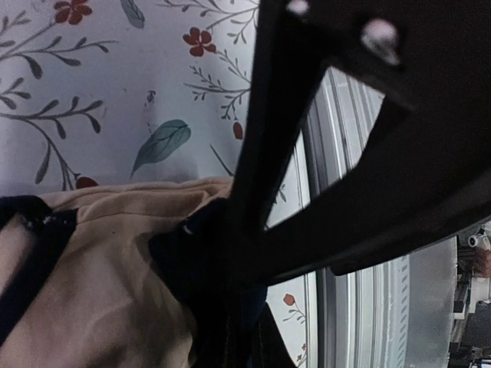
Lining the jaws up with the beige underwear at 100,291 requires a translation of 1.6 inches to the left and 1.2 inches up.
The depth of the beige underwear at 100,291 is 2.5 inches.
